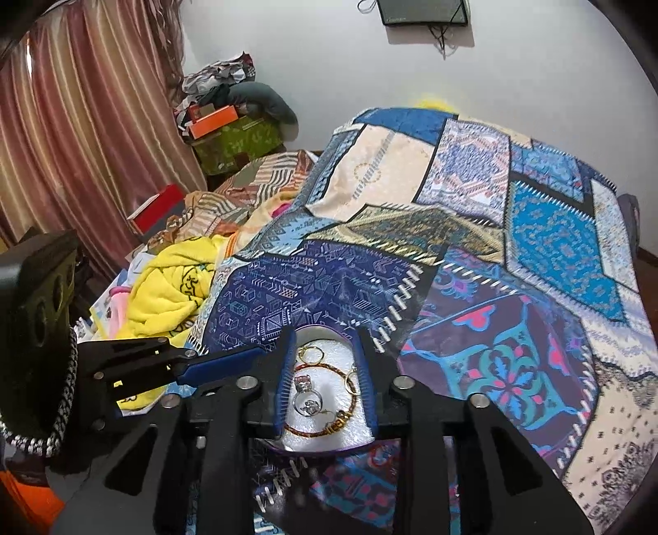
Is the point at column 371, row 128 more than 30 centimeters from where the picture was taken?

yes

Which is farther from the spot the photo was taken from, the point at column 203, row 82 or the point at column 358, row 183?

the point at column 203, row 82

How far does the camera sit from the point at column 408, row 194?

42.7 centimeters

